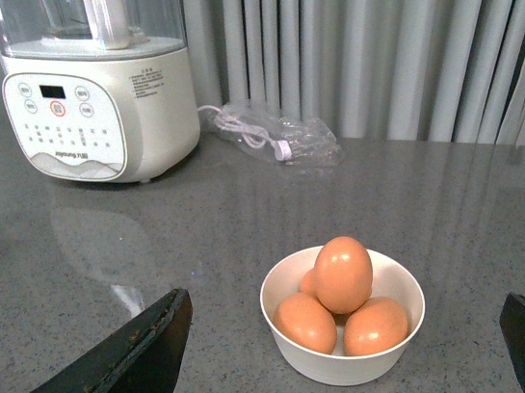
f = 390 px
(1) Along the gripper's forward direction, how far do the fingertips have left to the bowl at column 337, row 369?
A) 9.0 centimeters
B) 4.1 centimeters
Solution: A) 9.0 centimeters
(2) wrist cam: the bowl above or below the jaws' center line, how far
A) up: 13.9 centimeters
B) down: 13.9 centimeters
Solution: B) down: 13.9 centimeters
